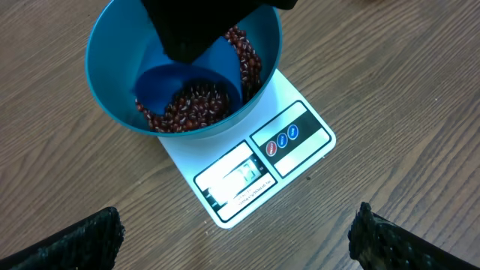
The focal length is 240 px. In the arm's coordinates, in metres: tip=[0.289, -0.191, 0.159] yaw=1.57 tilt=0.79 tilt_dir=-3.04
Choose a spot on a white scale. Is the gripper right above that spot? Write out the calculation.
White scale: pixel (238, 164)
Going straight down, the gripper lands at: (255, 219)
Offset right in the picture ~ -0.016 m
Offset up in the picture ~ 0.054 m
Picture right, in the arm's axes = (cos(yaw), sin(yaw)) = (cos(1.57), sin(1.57)) = (0.001, 1.000)
Picture up, in the arm's axes = (-sin(yaw), cos(yaw)) = (-1.000, 0.001)
Move = offset right * picture right + offset up * picture up = -0.016 * (0.001, 1.000) + 0.054 * (-1.000, 0.001) = (-0.054, -0.016) m
New position = tip + move = (0.289, -0.191) + (-0.054, -0.016) = (0.235, -0.207) m
Length of the move = sqrt((-0.054)**2 + (-0.016)**2) = 0.056 m
Lined up (within 0.02 m)? 0.056 >= 0.02, so no
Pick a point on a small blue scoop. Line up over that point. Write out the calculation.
Small blue scoop: pixel (163, 74)
Going straight down, the gripper lands at: (255, 219)
Offset right in the picture ~ -0.067 m
Offset up in the picture ~ 0.108 m
Picture right, in the arm's axes = (cos(yaw), sin(yaw)) = (cos(1.57), sin(1.57)) = (0.001, 1.000)
Picture up, in the arm's axes = (-sin(yaw), cos(yaw)) = (-1.000, 0.001)
Move = offset right * picture right + offset up * picture up = -0.067 * (0.001, 1.000) + 0.108 * (-1.000, 0.001) = (-0.108, -0.067) m
New position = tip + move = (0.289, -0.191) + (-0.108, -0.067) = (0.181, -0.258) m
Length of the move = sqrt((-0.108)**2 + (-0.067)**2) = 0.127 m
Lined up already (within 0.02 m)? 0.127 >= 0.02, so no
